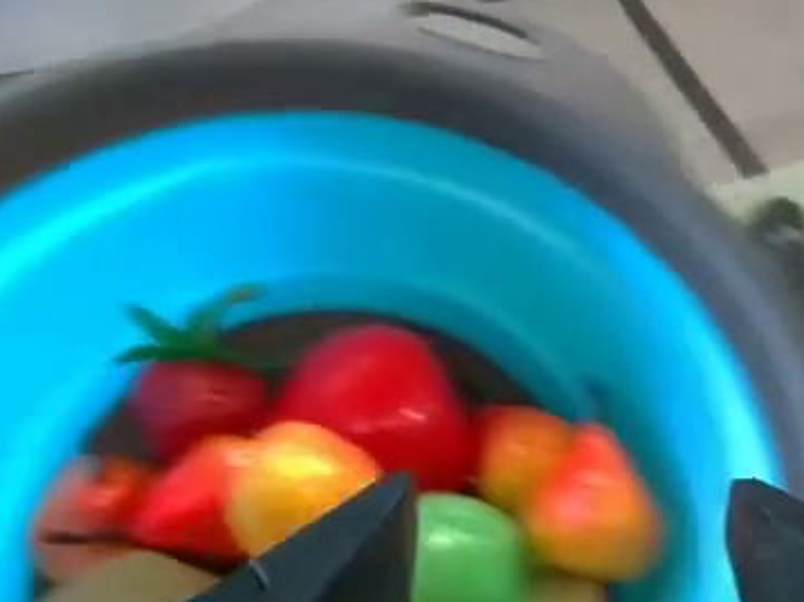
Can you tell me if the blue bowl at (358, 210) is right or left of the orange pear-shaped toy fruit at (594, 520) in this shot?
Left
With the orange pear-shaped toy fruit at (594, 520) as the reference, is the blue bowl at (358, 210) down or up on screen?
Up
